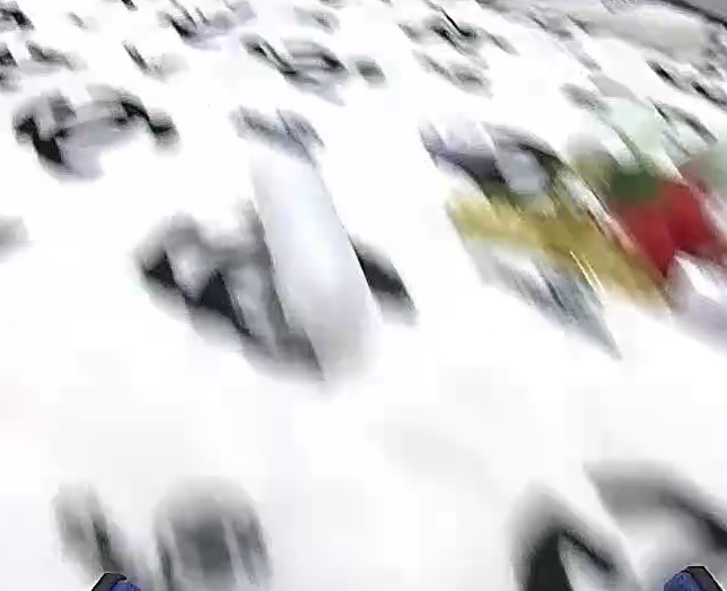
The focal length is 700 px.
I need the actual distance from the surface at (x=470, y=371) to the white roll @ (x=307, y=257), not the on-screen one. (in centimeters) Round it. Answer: 7 cm
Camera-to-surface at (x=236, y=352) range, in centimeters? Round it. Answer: 23 cm
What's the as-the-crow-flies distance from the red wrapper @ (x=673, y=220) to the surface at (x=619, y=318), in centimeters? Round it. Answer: 7 cm
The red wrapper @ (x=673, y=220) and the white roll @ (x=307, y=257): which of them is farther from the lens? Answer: the red wrapper
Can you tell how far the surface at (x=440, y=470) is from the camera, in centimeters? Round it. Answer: 20 cm
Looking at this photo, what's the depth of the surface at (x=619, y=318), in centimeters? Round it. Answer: 28 cm
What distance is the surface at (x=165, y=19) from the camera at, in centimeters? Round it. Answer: 64 cm
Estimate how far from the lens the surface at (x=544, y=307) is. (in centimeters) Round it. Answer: 28 cm
